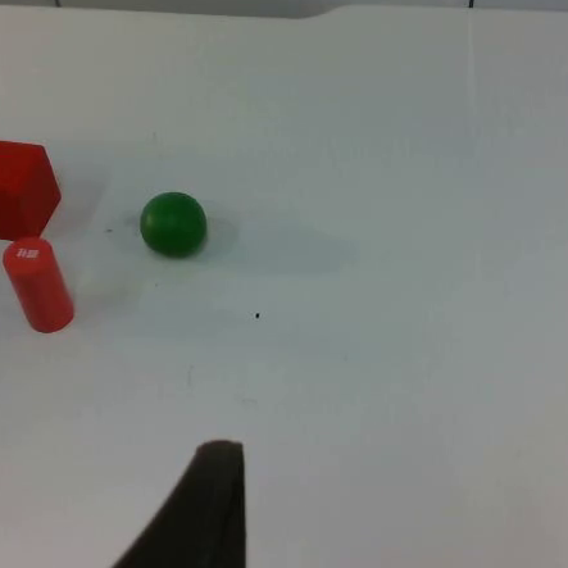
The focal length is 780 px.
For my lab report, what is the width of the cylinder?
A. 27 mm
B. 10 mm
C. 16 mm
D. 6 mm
A
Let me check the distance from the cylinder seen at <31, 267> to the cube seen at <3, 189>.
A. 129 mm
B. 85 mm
B
